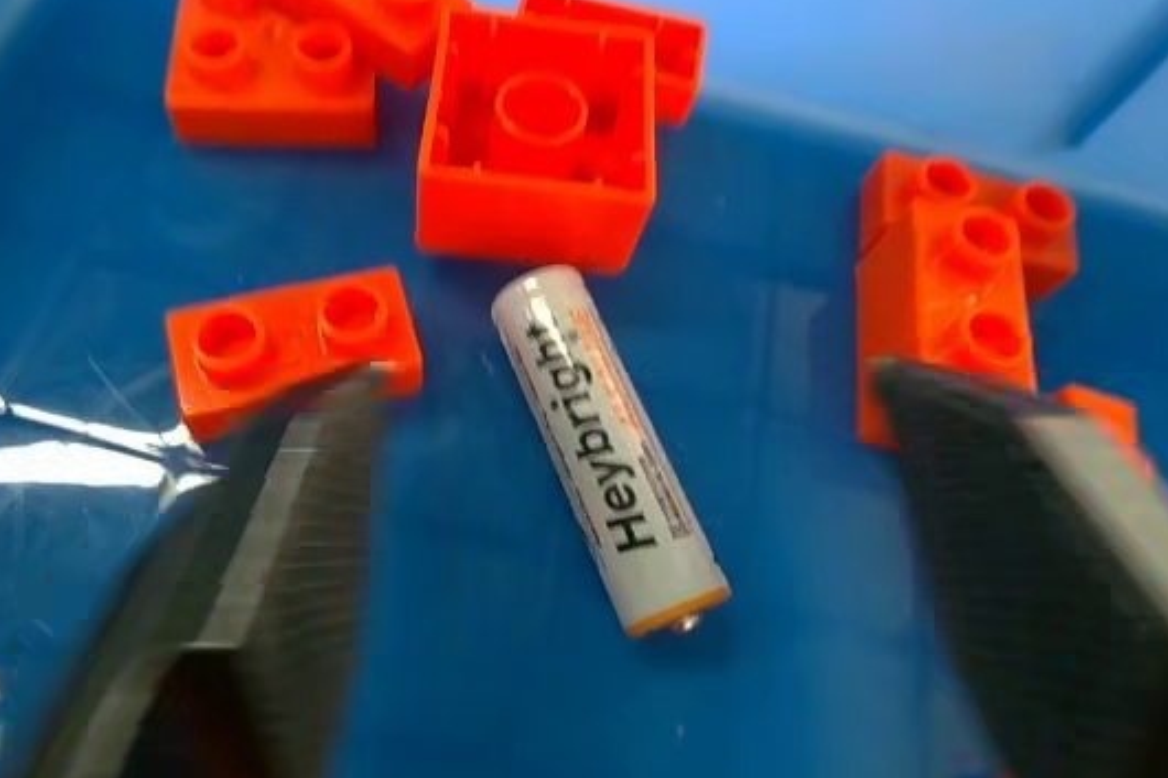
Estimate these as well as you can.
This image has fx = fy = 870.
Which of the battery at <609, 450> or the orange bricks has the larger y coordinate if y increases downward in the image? The battery.
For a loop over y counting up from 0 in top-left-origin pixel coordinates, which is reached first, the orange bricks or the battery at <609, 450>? The orange bricks.
